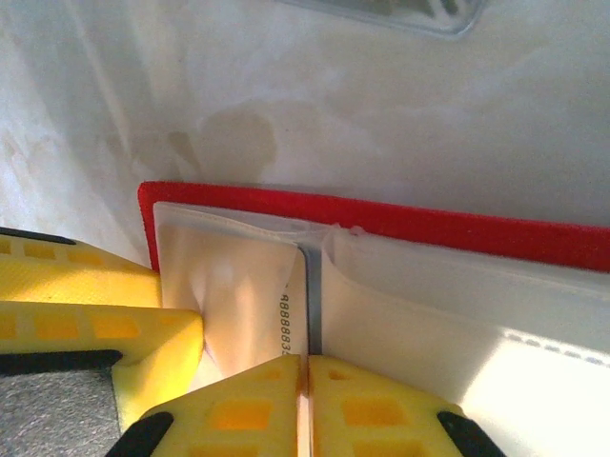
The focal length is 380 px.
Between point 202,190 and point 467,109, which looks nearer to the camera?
point 467,109

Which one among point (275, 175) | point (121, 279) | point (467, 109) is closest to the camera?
point (467, 109)

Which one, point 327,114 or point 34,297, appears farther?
point 34,297

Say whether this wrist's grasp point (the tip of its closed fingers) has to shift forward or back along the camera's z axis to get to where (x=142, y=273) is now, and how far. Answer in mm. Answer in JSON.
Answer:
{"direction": "forward", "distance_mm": 28}

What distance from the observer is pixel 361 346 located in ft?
0.262

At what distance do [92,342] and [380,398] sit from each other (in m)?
0.060

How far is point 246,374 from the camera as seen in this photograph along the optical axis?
0.257ft

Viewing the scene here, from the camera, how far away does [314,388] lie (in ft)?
0.240

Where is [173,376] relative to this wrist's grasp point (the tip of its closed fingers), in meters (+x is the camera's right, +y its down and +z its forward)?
(-0.033, 0.001, 0.000)

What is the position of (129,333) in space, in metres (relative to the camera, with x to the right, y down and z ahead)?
(-0.041, 0.023, 0.086)

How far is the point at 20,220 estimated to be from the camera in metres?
0.197

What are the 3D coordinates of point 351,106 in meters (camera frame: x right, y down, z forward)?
(0.009, -0.025, 0.075)

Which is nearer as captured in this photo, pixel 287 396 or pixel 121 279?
pixel 287 396

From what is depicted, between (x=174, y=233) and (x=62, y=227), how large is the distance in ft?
0.303

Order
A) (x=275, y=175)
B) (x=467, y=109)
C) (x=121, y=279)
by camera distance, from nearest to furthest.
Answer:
1. (x=467, y=109)
2. (x=275, y=175)
3. (x=121, y=279)

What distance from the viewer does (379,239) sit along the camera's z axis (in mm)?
74

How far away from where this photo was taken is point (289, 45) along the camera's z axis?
3.12 inches

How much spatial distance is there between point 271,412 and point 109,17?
4.73 inches

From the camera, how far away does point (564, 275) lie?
0.185ft

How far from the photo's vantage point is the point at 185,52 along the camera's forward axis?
0.319 ft

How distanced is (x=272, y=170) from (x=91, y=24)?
0.084 metres

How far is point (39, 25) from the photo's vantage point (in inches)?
5.37

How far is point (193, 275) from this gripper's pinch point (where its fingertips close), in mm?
43

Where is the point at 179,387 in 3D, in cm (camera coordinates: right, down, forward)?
(-3.3, 4.1, 9.8)

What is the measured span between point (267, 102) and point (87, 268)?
0.073 metres

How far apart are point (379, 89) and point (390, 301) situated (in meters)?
0.041

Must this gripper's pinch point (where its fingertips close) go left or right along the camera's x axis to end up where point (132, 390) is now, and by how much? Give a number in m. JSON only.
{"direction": "left", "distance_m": 0.036}
